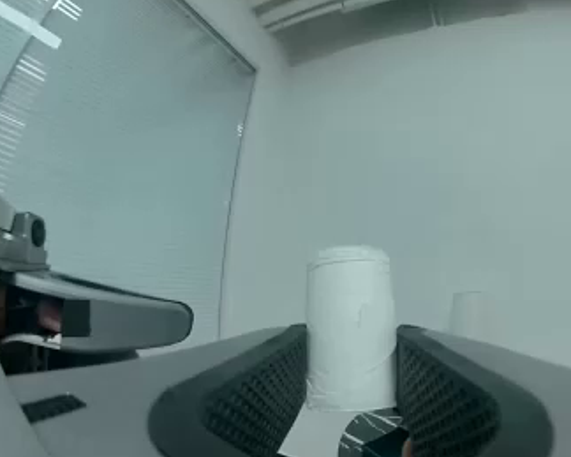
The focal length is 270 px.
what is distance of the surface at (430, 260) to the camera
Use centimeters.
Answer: Estimated at 110.3 cm.
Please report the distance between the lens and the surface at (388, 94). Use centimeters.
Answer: Roughly 133.8 cm from the viewpoint.
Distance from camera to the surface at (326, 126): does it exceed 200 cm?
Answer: no
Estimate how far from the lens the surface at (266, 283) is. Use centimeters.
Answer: The surface at (266, 283) sits about 158.8 cm away.
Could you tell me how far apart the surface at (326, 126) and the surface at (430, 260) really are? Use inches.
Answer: It's about 39.2 in.
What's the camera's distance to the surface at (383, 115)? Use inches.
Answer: It's 52.8 in away.
